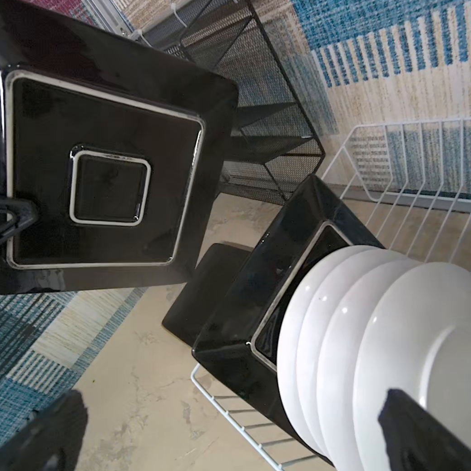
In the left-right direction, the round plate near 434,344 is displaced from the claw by 15.2 centimeters to the right.
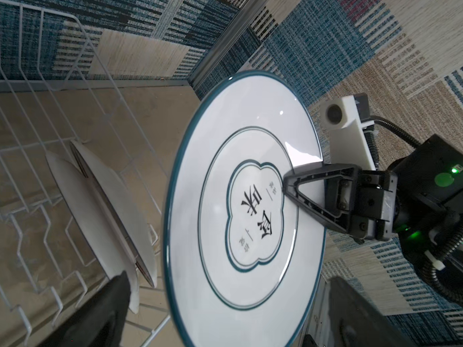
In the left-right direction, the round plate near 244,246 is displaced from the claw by 1.3 centimeters to the right.
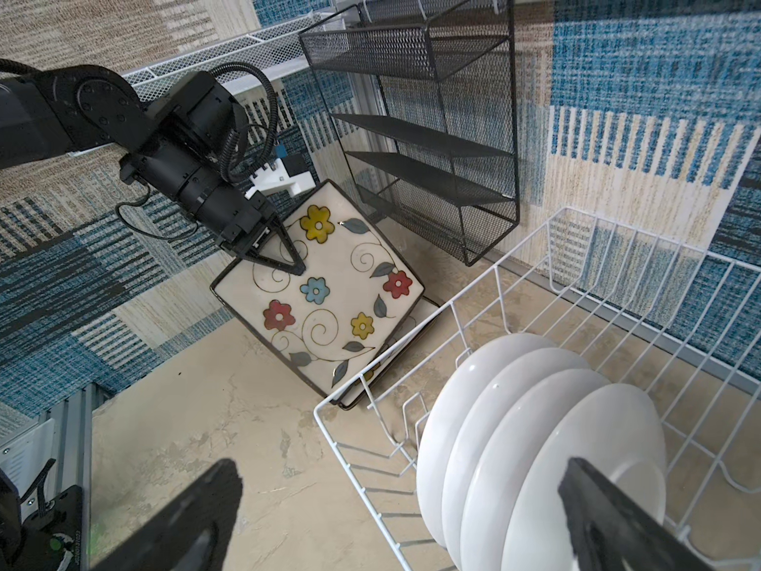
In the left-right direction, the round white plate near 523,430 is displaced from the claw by 8.6 centimeters to the right.
